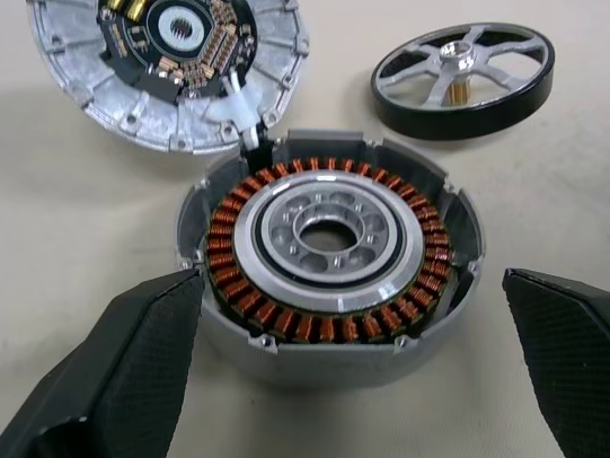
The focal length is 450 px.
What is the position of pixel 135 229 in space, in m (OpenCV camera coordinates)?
(-0.061, 0.000, 0.162)

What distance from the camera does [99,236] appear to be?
159mm

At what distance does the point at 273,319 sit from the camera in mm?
115

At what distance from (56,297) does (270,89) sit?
99 mm

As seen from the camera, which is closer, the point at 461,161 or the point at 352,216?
the point at 352,216

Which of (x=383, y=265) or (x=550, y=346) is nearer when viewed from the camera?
(x=550, y=346)

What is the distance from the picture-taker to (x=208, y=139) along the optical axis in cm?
15.0

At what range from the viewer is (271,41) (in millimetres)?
164

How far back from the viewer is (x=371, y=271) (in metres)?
0.123

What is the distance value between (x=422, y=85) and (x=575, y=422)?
0.186 meters

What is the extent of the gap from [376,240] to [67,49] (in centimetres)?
11.0

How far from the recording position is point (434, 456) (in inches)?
4.31

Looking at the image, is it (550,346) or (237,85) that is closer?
(550,346)

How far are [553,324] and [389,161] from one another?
0.292ft

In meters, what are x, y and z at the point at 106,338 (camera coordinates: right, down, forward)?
(-0.030, 0.017, 0.067)

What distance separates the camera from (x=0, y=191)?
6.71 inches

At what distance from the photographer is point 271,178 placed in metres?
0.153
